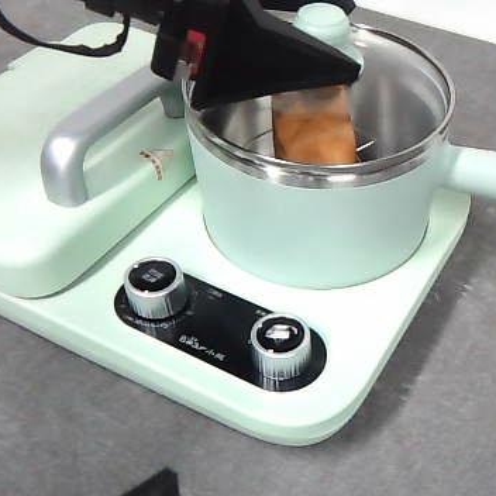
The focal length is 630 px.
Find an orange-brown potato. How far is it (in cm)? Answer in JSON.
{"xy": [314, 128], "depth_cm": 36.6}
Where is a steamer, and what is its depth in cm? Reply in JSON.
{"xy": [317, 212], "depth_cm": 34.6}
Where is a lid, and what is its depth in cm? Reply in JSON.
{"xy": [406, 83], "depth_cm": 40.6}
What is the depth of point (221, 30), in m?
0.316
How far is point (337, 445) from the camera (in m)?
0.389
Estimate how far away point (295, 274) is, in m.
0.385
